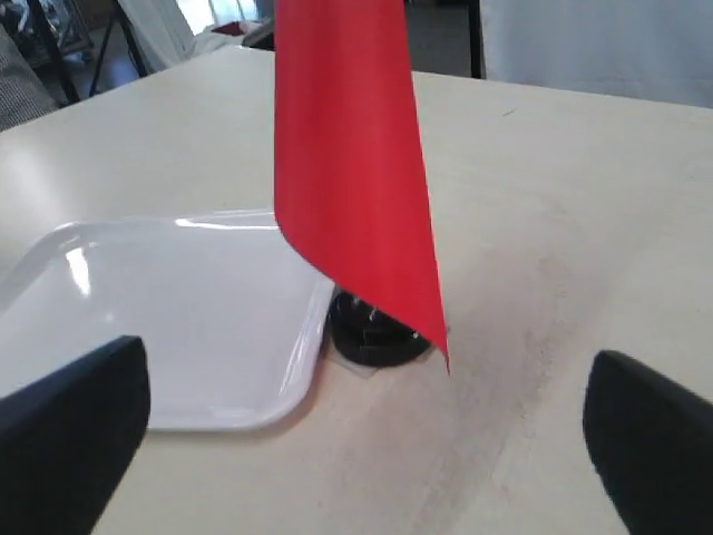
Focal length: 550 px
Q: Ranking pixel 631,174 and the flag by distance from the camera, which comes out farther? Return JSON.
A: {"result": "pixel 631,174"}
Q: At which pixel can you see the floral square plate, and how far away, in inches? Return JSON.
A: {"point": null, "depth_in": null}
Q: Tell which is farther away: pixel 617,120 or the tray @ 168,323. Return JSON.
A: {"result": "pixel 617,120"}
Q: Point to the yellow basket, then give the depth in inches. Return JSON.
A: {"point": null, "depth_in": null}
